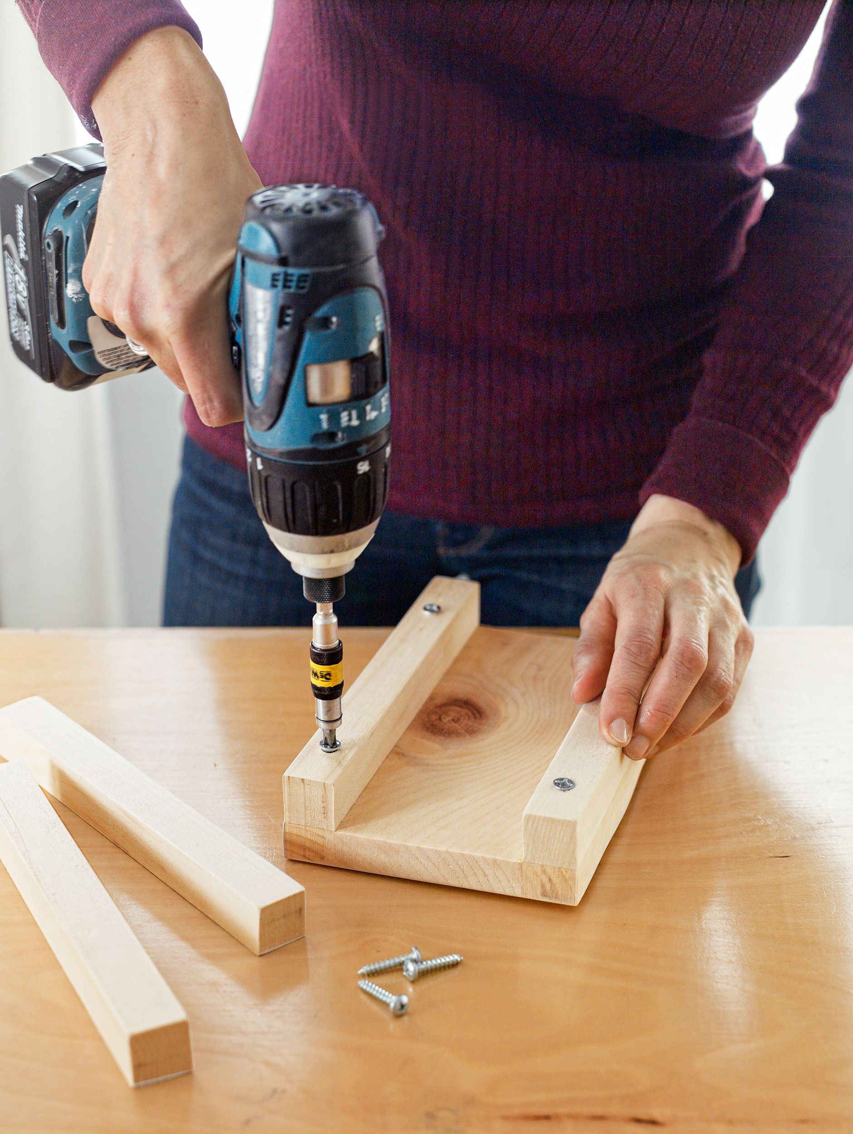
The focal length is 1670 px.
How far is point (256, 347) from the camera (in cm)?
69.7
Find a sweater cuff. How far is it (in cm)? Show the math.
Pixel: (722, 478)
Endpoints: (670, 441), (772, 513)
Apparent span = sqrt((772 - 670)^2 + (513 - 441)^2) = 125 px
Real span: about 6.8 cm
Depth = focal length * real span / apparent span = 1670 * 6.8 / 125 = 90.8 cm
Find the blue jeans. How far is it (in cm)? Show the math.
Pixel: (381, 575)
Endpoints: (173, 552), (758, 584)
Apparent span = sqrt((758 - 173)^2 + (584 - 552)^2) = 586 px
Real span: about 35.8 cm
Depth = focal length * real span / apparent span = 1670 * 35.8 / 586 = 102.0 cm
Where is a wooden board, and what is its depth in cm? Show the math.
Pixel: (479, 777)
Endpoints: (285, 838), (598, 736)
Apparent span = sqrt((598 - 285)^2 + (838 - 736)^2) = 329 px
Real span: about 15.7 cm
Depth = focal length * real span / apparent span = 1670 * 15.7 / 329 = 79.7 cm
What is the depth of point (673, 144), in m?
0.94
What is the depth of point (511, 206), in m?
0.92
